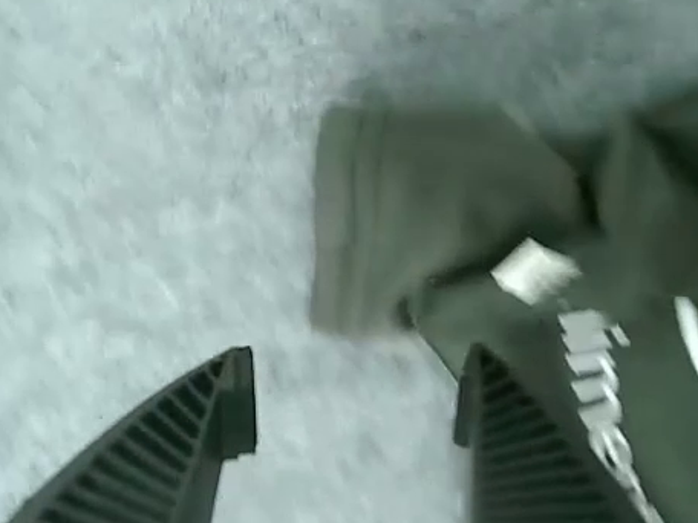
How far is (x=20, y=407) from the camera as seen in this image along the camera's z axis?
9.60 inches

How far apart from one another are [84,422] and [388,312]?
0.12 meters

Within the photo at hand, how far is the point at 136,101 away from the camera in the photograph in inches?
8.91

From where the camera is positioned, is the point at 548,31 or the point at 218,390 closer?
the point at 218,390

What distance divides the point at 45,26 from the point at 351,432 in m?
0.17

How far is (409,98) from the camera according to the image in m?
0.21

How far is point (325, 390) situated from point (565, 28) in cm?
13.4

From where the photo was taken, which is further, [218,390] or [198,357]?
[198,357]

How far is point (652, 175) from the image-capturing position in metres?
0.20

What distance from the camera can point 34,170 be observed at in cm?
23.3

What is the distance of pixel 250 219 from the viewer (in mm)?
226

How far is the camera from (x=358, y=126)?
0.671 ft

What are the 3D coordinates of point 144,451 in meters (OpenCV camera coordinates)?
(-0.030, 0.028, 0.100)

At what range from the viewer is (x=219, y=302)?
0.23m

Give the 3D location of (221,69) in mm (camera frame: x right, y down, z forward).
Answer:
(-42, -63, 222)

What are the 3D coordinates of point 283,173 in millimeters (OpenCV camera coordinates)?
(-21, -29, 223)

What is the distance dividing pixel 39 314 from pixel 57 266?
0.02 metres

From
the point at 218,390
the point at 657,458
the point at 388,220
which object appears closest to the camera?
the point at 218,390

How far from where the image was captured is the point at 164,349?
0.23 meters

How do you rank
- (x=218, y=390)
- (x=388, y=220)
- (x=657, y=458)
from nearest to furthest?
(x=218, y=390) < (x=388, y=220) < (x=657, y=458)

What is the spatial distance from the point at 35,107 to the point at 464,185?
0.15 meters

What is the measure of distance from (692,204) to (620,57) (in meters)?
0.05

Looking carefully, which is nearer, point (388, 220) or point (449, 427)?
point (388, 220)
